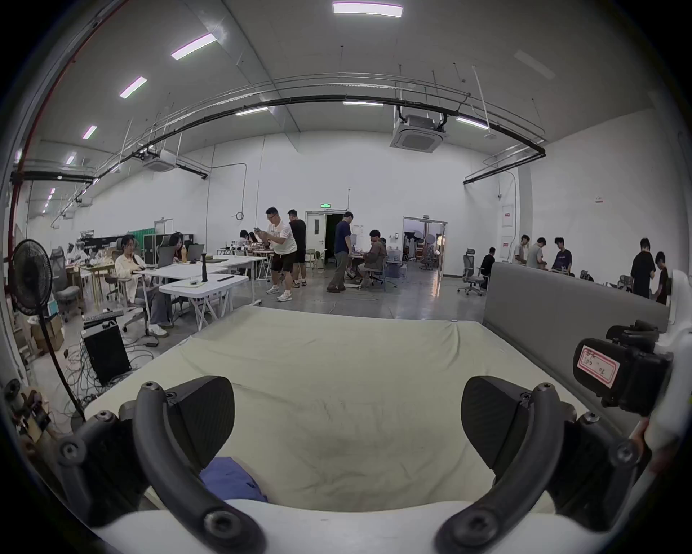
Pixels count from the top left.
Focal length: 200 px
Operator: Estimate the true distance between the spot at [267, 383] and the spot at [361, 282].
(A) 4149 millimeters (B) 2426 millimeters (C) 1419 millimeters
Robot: A
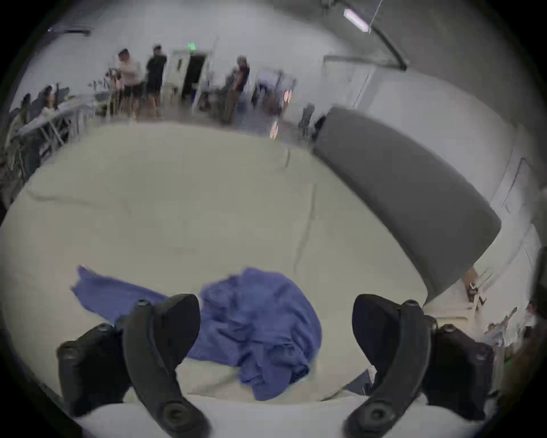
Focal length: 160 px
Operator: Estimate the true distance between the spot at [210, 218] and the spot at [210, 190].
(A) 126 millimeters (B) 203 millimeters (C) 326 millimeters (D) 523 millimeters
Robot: A
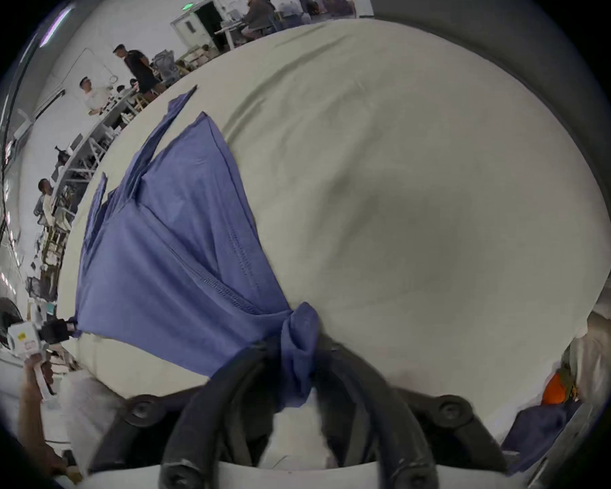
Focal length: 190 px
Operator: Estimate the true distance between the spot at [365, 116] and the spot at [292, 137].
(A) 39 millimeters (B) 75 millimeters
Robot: B
